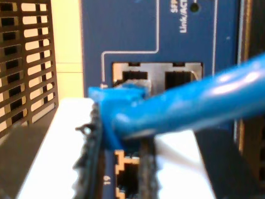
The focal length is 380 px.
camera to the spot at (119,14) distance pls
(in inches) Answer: 4.3
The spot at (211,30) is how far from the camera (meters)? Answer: 0.108
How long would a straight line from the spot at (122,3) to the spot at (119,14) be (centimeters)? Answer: 0.3
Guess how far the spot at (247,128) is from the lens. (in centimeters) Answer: 10.2
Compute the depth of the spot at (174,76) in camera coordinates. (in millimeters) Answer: 112
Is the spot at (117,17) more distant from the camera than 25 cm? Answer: nope
